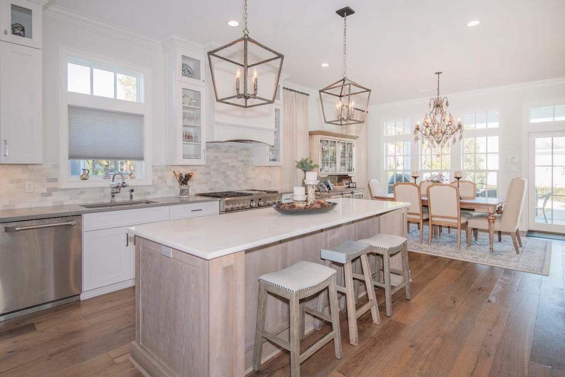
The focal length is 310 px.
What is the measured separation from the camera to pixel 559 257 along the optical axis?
4.28 meters

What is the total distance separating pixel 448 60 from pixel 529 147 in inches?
113

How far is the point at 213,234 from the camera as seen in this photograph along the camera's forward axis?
1.79m

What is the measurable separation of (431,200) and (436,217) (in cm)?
29

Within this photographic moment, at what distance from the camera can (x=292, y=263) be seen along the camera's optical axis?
231 cm

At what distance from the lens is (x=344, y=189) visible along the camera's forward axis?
614cm

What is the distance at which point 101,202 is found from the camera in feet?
11.3

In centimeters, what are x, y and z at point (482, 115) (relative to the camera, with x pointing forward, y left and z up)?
(635, -414, 151)

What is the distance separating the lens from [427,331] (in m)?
2.37

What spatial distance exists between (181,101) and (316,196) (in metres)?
2.72

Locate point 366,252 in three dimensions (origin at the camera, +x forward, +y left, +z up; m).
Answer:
(2.38, -0.65, -0.50)

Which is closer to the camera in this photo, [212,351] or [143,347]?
[212,351]

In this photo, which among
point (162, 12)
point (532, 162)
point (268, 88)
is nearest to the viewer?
point (162, 12)

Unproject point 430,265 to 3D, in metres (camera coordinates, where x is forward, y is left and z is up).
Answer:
(3.97, -1.91, -0.99)

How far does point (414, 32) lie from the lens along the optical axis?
3631 millimetres

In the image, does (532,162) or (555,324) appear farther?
(532,162)

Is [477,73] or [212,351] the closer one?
[212,351]

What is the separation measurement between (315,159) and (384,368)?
175 inches

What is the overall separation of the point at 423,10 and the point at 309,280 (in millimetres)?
2975

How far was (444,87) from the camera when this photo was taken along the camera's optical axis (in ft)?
19.9

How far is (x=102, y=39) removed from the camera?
3.45m

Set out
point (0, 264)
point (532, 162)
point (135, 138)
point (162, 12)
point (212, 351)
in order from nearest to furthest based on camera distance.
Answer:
point (212, 351) < point (0, 264) < point (162, 12) < point (135, 138) < point (532, 162)

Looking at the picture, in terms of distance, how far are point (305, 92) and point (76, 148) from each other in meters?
4.11
